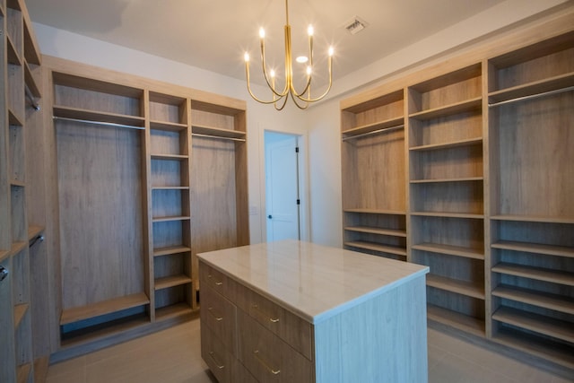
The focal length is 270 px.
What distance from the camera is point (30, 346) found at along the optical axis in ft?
5.03

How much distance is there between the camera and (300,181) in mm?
4391

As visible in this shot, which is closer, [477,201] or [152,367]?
[152,367]

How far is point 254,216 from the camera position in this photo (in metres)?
3.71

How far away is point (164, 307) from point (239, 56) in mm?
2912

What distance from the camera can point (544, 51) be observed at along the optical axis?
2031 millimetres

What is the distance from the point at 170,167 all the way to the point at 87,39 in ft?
4.62

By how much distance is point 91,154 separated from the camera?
2607 millimetres

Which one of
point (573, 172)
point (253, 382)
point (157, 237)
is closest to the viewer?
point (253, 382)

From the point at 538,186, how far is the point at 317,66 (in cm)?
253

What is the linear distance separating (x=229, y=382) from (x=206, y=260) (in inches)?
29.6

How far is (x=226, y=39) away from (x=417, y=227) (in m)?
2.71

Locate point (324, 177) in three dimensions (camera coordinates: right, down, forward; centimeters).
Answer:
(57, -22, 408)

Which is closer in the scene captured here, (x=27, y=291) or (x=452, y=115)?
(x=27, y=291)

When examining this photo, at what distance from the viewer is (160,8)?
7.20 ft

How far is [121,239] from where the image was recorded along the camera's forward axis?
276 centimetres

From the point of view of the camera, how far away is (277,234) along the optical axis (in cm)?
502

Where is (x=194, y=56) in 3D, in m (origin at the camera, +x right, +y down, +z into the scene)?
(-1.03, -1.51, 2.97)

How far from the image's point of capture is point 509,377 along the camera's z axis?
1.86 m

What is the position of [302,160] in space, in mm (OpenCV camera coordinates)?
(254, -507, 4324)

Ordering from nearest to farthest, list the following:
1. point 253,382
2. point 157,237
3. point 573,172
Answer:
point 253,382
point 573,172
point 157,237

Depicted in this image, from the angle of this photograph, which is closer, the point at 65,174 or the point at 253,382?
the point at 253,382

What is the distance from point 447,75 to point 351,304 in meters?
2.32
